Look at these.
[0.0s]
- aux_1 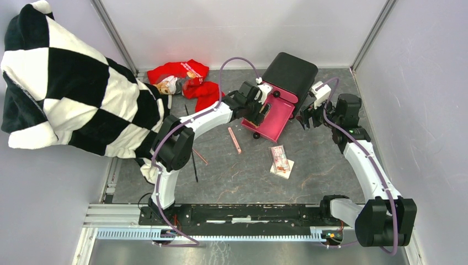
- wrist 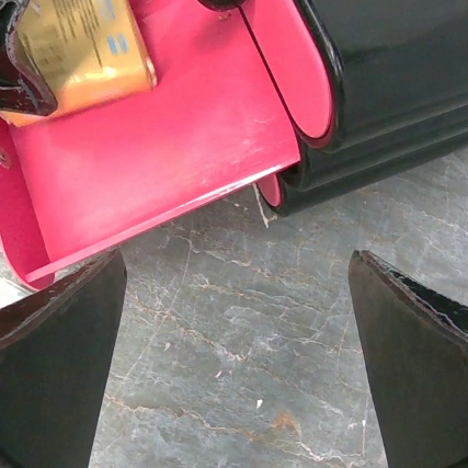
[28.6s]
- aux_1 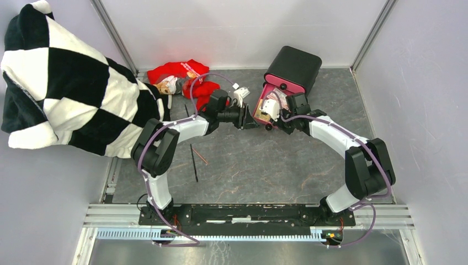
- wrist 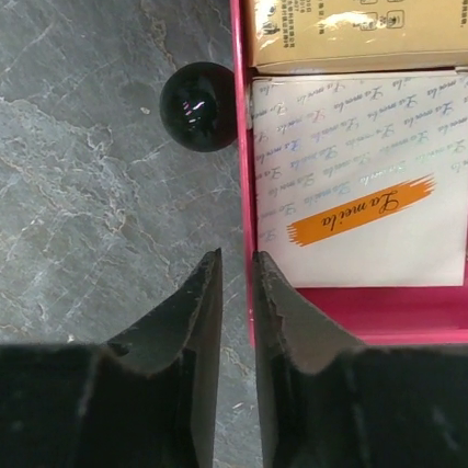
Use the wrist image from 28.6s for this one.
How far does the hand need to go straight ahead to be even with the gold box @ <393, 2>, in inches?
about 2 inches
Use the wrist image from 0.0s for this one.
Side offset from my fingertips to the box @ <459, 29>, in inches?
4 inches to the right
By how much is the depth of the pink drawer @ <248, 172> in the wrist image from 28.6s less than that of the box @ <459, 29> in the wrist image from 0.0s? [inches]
2 inches
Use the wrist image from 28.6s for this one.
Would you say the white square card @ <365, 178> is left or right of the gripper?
right
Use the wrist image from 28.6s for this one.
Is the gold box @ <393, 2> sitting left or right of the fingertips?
right
